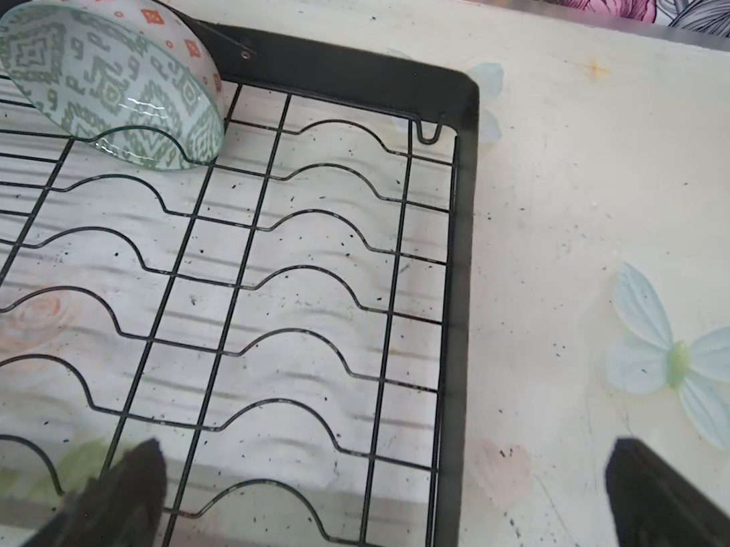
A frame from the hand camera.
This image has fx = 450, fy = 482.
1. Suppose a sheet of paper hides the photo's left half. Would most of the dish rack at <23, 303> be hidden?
yes
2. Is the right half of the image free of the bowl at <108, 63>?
yes
